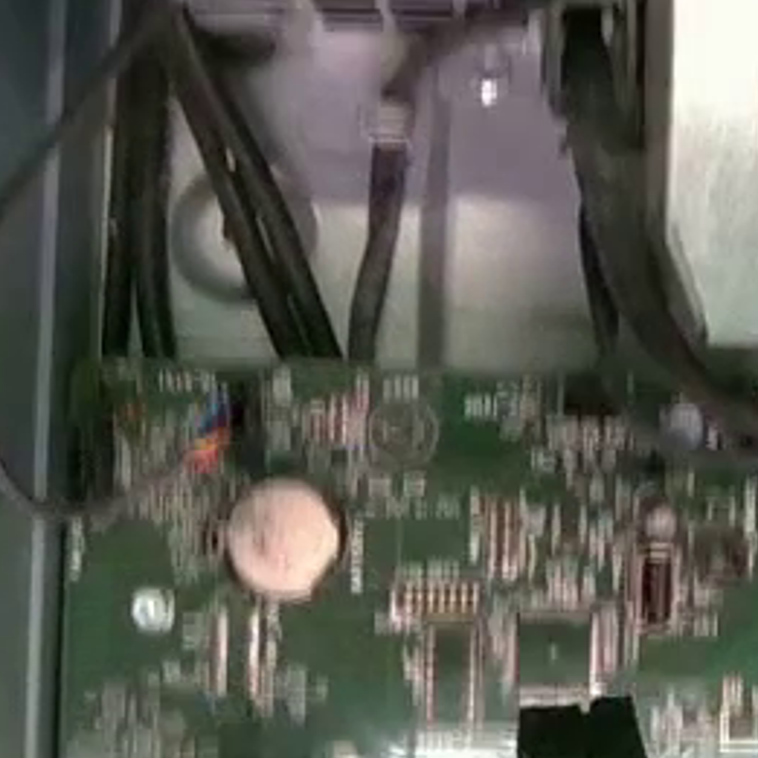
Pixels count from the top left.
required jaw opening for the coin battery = 2.0 cm
